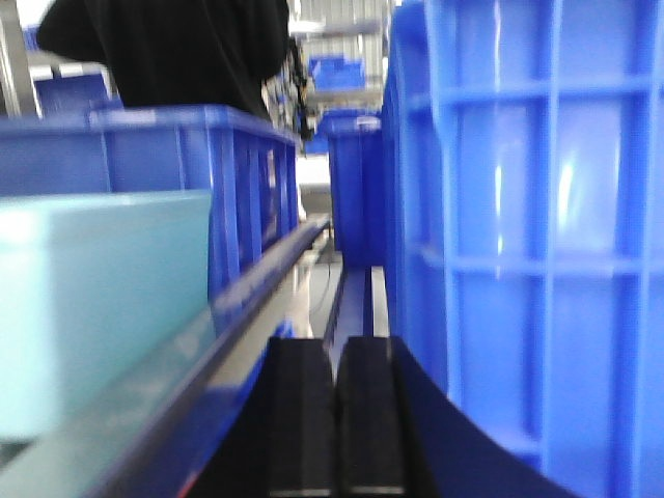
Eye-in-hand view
Query: What's the depth to the blue bin at <99, 301>?
Result: 269 millimeters or so.
Query: What's the depth to point <111, 284>?
Result: 283 millimeters or so.
Query: What's the depth to point <544, 181>?
Result: 172 millimeters or so.
Query: What's the depth to point <417, 376>?
Result: 99 millimeters or so.
